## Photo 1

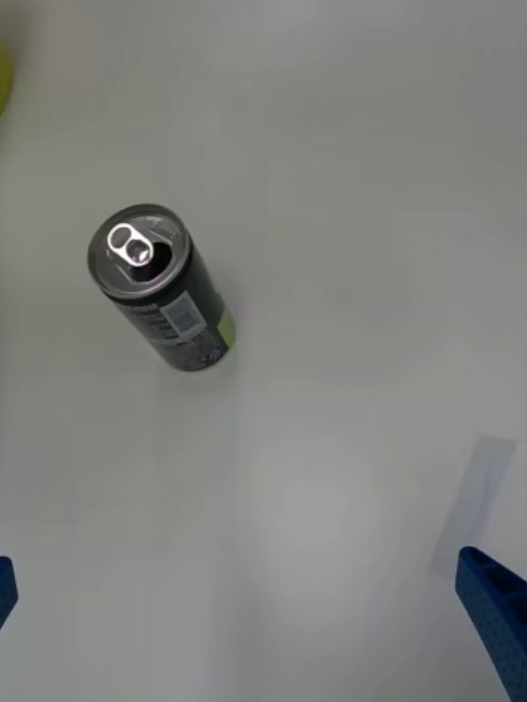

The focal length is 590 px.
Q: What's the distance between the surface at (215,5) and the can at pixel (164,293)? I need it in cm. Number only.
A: 32.4
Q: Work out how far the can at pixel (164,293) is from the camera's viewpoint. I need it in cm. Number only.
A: 28.7
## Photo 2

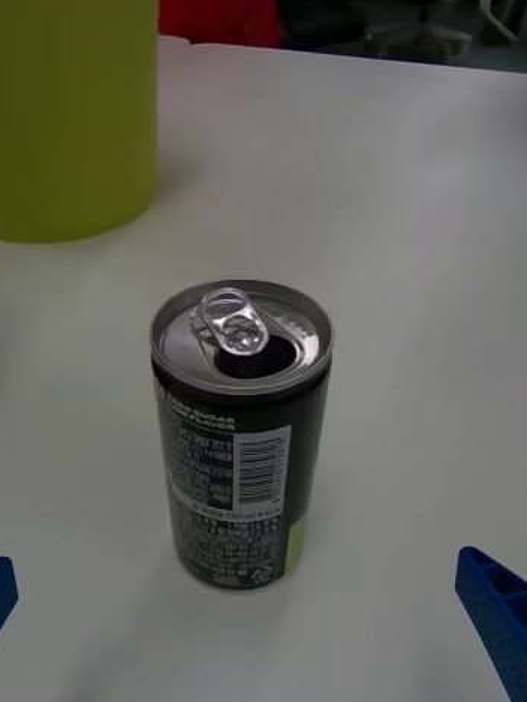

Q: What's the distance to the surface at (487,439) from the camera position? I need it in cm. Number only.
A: 28.3
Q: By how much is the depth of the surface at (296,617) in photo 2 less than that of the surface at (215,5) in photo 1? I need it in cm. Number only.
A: 28.5
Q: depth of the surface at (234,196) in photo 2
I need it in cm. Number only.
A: 47.9
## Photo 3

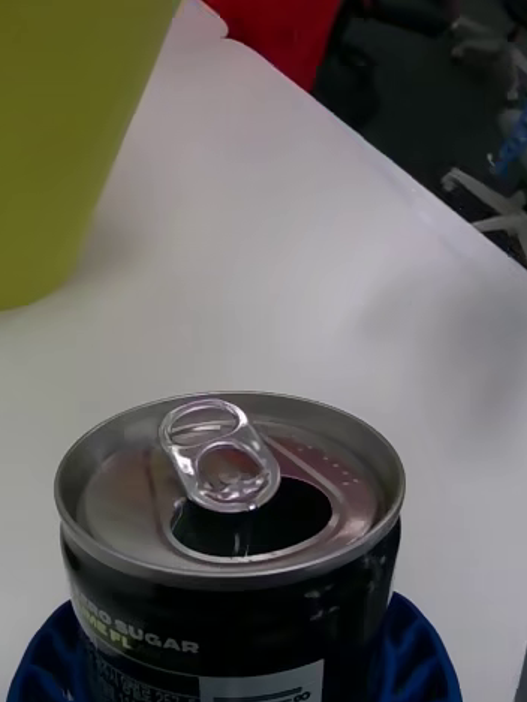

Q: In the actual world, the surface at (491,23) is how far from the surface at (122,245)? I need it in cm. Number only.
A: 432.8
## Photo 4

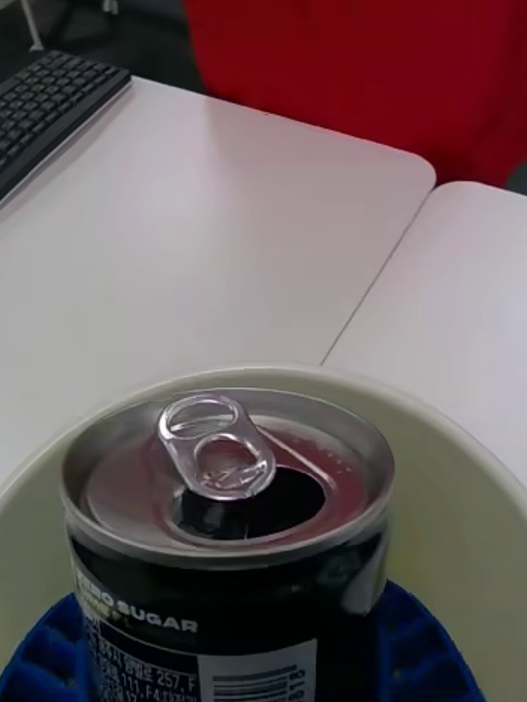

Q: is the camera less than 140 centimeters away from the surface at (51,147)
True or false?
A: True.
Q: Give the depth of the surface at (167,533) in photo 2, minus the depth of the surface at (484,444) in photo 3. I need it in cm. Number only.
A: -29.2
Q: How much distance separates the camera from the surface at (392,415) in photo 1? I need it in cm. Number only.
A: 34.5
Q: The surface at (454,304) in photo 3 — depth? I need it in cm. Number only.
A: 63.8
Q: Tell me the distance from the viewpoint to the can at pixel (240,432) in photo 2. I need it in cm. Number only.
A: 15.9
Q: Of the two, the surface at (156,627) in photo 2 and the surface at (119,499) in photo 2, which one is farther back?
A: surface at (119,499) in photo 2
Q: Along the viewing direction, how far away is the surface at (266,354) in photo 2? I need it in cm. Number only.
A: 16.4
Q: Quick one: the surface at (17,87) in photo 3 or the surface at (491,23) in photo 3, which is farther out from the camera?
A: surface at (491,23) in photo 3
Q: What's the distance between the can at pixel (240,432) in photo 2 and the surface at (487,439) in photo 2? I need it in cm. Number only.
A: 16.9
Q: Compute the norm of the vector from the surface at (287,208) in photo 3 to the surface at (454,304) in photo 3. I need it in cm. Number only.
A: 20.3
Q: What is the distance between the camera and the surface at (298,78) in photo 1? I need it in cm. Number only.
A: 45.1
